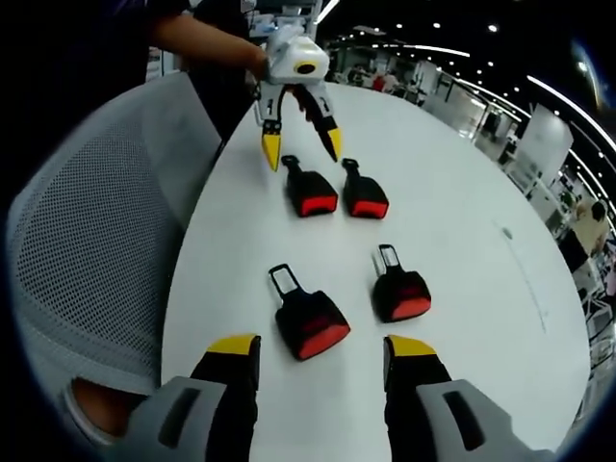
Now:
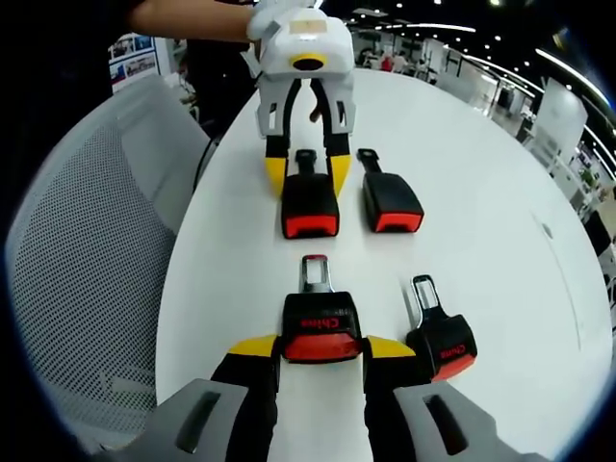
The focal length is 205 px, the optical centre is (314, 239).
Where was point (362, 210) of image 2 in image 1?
[343, 200]
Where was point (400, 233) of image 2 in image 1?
[371, 219]
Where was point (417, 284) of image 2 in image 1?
[382, 249]
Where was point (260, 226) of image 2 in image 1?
[265, 206]
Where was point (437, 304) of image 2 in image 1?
[397, 264]
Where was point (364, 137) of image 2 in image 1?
[348, 148]
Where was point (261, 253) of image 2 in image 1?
[267, 224]
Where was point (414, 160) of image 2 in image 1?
[387, 169]
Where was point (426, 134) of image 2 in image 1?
[401, 149]
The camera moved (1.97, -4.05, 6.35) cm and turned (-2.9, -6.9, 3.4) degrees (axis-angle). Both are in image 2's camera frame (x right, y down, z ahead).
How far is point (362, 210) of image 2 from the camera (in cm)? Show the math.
Match in image 1: (343, 200)
Lens distortion: small
With the camera's turn undone = (343, 200) rotated by (2.9, 6.9, -3.4) degrees = (366, 186)
Disparity in y = 186 - 210 = -24 px
Pixels from centre = 186 - 239 = -53 px
Depth = (focal length * move down - pixels from centre * move ahead) / disparity = (205 * (-4.05) - (-53) * 6.35) / (-24) = (-830.25 - (-336.55)) / (-24) = -493.7 / (-24) = 20.6 cm
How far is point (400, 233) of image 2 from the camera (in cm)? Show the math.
Match in image 1: (371, 219)
Lens distortion: small
With the camera's turn undone = (371, 219) rotated by (2.9, 6.9, -3.4) degrees = (397, 203)
Disparity in y = 203 - 233 = -30 px
Pixels from centre = 203 - 239 = -36 px
Depth = (focal length * move down - pixels from centre * move ahead) / disparity = (205 * (-4.05) - (-36) * 6.35) / (-30) = (-830.25 - (-228.6)) / (-30) = -601.65 / (-30) = 20.1 cm
